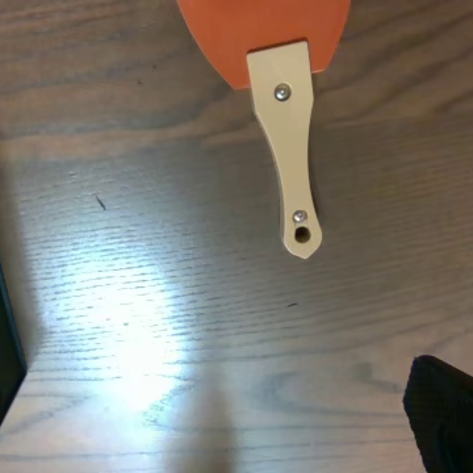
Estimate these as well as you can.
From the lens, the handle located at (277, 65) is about nine inches away.
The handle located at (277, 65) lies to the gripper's right.
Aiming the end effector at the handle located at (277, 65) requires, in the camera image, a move up.
